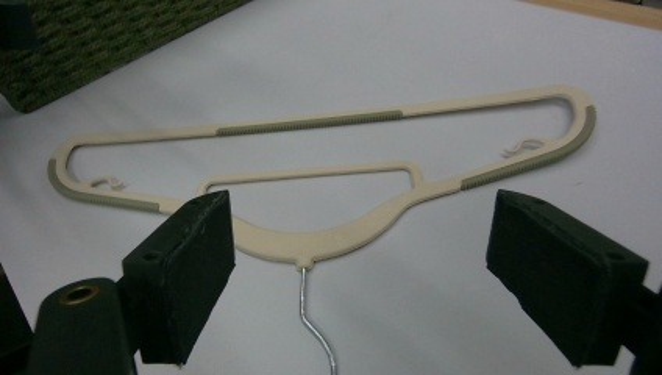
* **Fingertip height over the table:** 3.3 inches
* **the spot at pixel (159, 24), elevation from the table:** 0.9 inches
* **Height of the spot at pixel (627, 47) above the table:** 0.0 inches
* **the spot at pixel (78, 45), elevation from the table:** 1.4 inches
